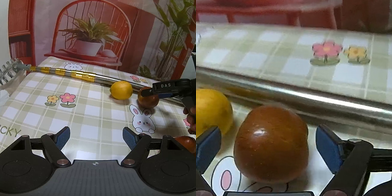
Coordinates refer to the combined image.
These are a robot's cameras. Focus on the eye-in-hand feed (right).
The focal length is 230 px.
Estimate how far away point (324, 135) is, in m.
0.118
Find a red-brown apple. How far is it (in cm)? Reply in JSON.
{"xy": [271, 144], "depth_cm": 15.7}
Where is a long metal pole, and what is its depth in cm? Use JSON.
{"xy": [340, 104], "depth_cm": 20.3}
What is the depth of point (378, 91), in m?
0.233
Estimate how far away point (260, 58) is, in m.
0.320
